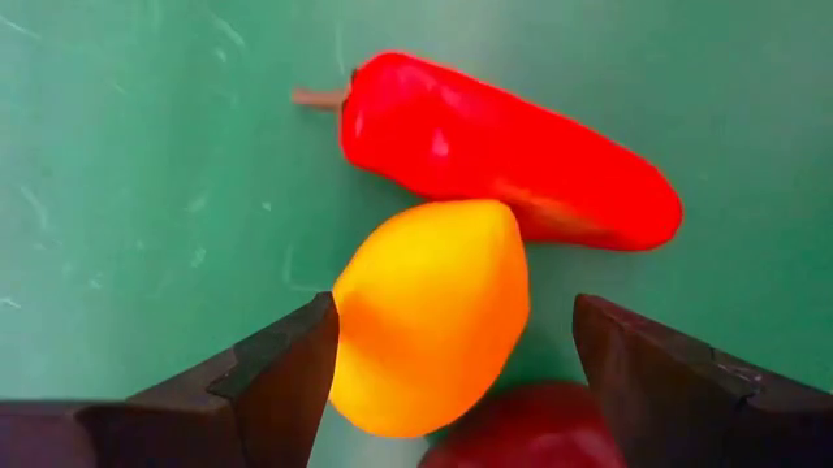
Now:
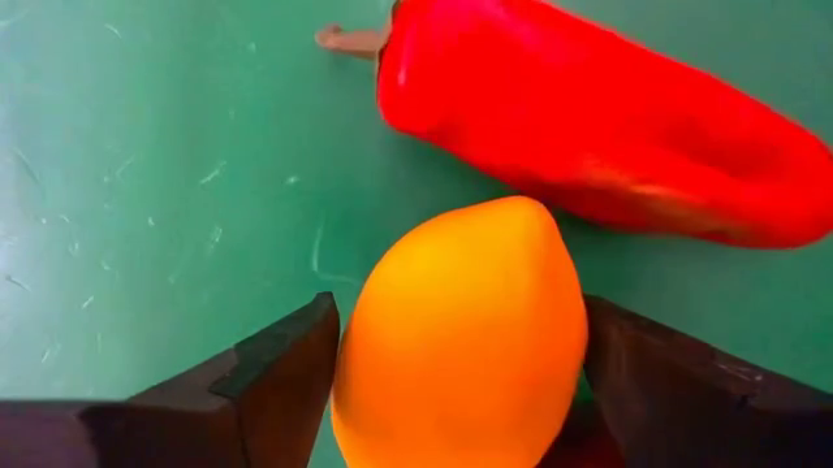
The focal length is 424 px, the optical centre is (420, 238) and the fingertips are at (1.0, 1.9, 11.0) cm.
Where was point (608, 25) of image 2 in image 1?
[508, 89]
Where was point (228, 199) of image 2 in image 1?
[210, 223]
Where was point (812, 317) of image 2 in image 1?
[675, 304]
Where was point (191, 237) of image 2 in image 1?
[175, 256]
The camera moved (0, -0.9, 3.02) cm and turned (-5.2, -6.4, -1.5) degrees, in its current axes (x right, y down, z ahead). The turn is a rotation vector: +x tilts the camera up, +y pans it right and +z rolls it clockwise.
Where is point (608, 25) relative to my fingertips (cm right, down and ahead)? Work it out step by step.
In image 1: (508, 89)
Lens distortion: small
Corrected for the turn = (508, 89) rotated by (5.2, 6.4, 1.5) degrees = (568, 42)
Disparity in x = 568 − 608 = -40 px
Pixels from centre = 568 − 420 = 148 px
Depth = (focal length × move right − pixels from centre × move ahead) ÷ disparity = (424 × 0 − 148 × 3.02) ÷ (-40) = (0 − 446.96) ÷ (-40) = -446.96 ÷ (-40) = 11.2 cm
Right of the camera = (x − centre x) × depth ÷ focal length = (608 − 420) × 11.2 ÷ 424 = 5.0 cm
Down from the camera = (y − centre y) × depth ÷ focal length = (25 − 238) × 11.2 ÷ 424 = -5.6 cm
Offset = (right, down, depth) − fingertips = (5.0, -5.6, 11.2) − (1.0, 1.9, 11.0) = (4.0, -7.5, 0.2) cm
Would closing now pinch that exact spot? no
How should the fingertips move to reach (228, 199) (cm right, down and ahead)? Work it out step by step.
In image 1: (210, 223)
Lens distortion: small
Corrected for the turn = (210, 223) rotated by (5.2, 6.4, 1.5) degrees = (266, 181)
Disparity in x = 266 − 228 = 38 px
Pixels from centre = 266 − 420 = -154 px
Depth = (focal length × move right − pixels from centre × move ahead) ÷ disparity = (424 × 0 − (-154) × 3.02) ÷ 38 = (0 − (-465.08)) ÷ 38 = 465.08 ÷ 38 = 12.2 cm
Right of the camera = (x − centre x) × depth ÷ focal length = (228 − 420) × 12.2 ÷ 424 = -5.5 cm
Down from the camera = (y − centre y) × depth ÷ focal length = (199 − 238) × 12.2 ÷ 424 = -1.1 cm
Offset = (right, down, depth) − fingertips = (-5.5, -1.1, 12.2) − (1.0, 1.9, 11.0) = (-6.5, -3.0, 1.2) cm
Would closing now pinch that exact spot? no
